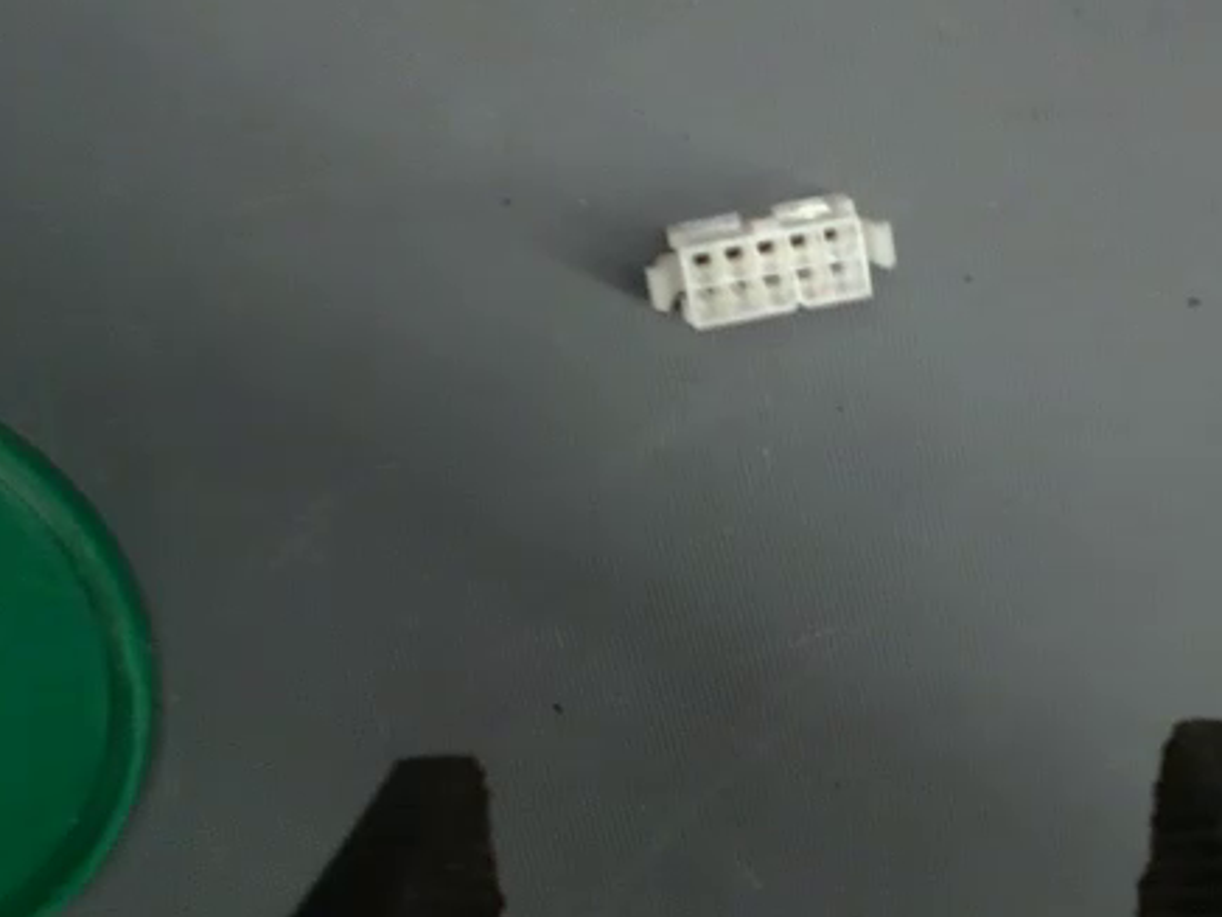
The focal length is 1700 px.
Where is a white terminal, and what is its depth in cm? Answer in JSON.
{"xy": [805, 253], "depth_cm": 20.6}
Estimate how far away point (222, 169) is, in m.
0.217
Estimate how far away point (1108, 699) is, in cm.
24.2
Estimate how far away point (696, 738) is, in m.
0.238
